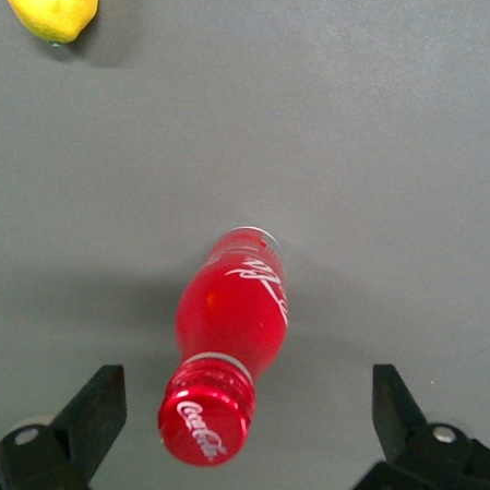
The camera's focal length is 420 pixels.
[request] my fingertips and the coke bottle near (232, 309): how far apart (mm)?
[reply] 25mm.
